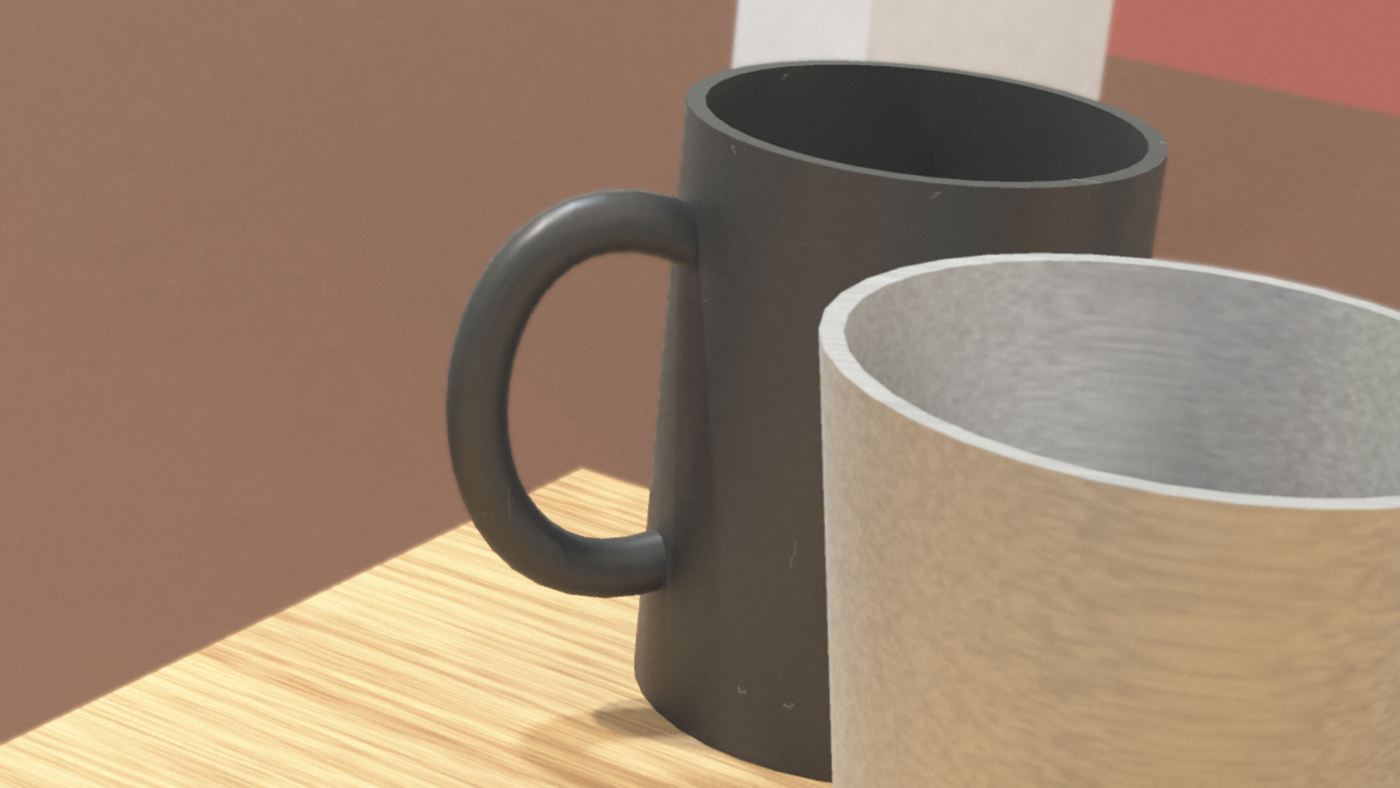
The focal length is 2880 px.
So how far away from us is the point at [649, 451] in this picture? Answer: Around 3.03 metres.
Where along the depth axis is the point at [1138, 247], counting from the camera? Answer: Around 0.44 metres.
Can you see whether the point at [1312, 693] or the point at [382, 473] is farther from the camera? Answer: The point at [382, 473].
Taking depth into account, what's the distance between the point at [382, 473] and the point at [518, 470]? Answer: Around 0.14 metres.
is the point at [282, 173] behind the point at [518, 470] depth-wise
Write 1 for yes and 0 for no. Answer: 1
how far away is the point at [1037, 91] from the camera in this shot Answer: Around 0.49 metres.
